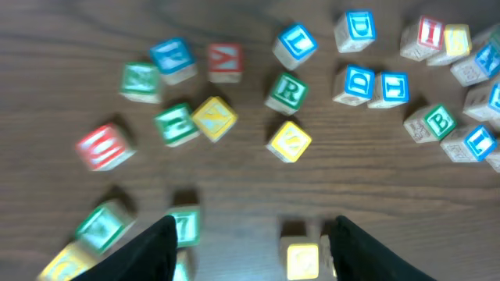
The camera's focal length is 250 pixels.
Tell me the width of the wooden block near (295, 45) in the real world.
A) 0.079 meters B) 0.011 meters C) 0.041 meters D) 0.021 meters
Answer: C
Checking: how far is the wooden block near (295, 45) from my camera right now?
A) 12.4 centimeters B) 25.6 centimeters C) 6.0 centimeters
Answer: B
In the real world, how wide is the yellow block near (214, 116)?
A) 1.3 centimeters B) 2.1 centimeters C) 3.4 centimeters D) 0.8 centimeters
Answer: C
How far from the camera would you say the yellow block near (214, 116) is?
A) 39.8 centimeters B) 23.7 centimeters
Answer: B
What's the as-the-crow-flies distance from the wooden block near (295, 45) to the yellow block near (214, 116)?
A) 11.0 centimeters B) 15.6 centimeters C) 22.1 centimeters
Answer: A
